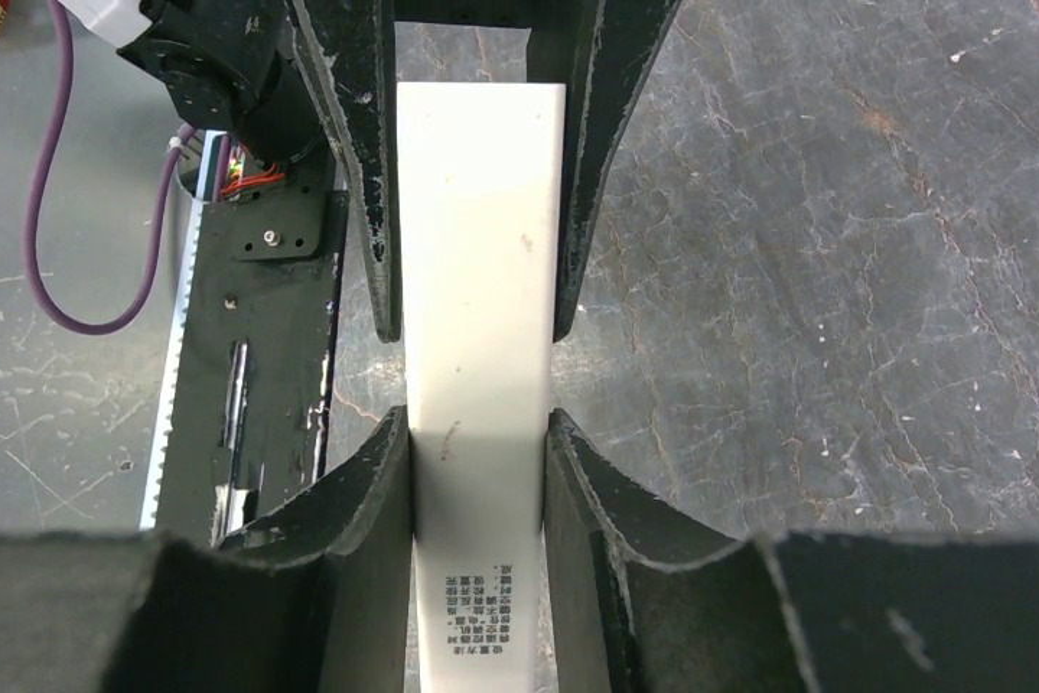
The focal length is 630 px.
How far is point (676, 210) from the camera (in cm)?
37.4
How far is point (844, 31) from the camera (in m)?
0.38
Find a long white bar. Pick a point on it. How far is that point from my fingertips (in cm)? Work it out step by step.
Where the fingertips would meet: pixel (482, 419), depth ≈ 15.0 cm
Long white bar: pixel (481, 130), depth ≈ 10.6 cm
Forward = object depth − fingertip depth = 10.6 − 15.0 = -4.4 cm
Right of the fingertips ≈ 0.0 cm
Down from the fingertips ≈ -5.4 cm
Distance = √(forward² + right² + down²) = √((-4.4)² + 0.0² + (-5.4)²) = 7.0 cm
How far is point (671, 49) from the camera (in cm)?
40.1
